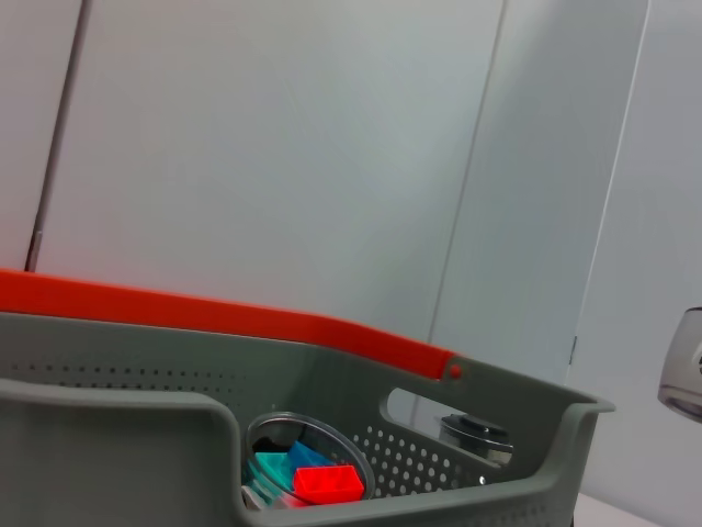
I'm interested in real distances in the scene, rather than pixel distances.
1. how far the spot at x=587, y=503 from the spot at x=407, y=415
about 367 millimeters
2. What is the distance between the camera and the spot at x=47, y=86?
about 390 millimeters
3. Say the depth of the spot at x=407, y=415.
about 688 millimeters
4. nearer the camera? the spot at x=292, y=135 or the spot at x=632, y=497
the spot at x=292, y=135
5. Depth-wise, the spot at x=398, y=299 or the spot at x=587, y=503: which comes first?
the spot at x=398, y=299
